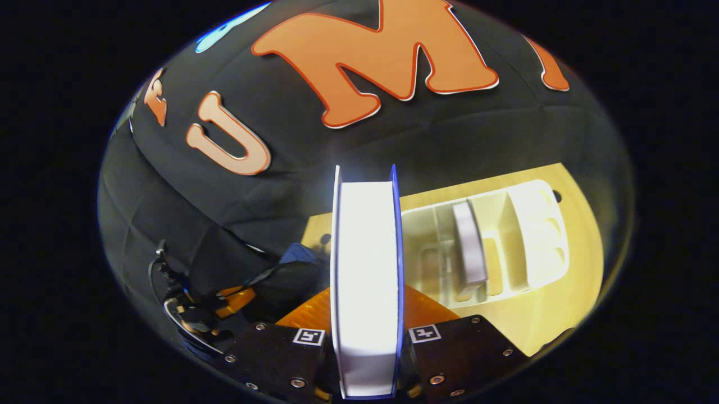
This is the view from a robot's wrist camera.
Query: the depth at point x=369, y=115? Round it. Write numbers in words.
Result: Thirty-three centimetres
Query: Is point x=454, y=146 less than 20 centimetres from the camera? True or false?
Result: False
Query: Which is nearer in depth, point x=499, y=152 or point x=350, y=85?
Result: Point x=350, y=85
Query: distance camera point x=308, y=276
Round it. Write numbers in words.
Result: Forty-one centimetres
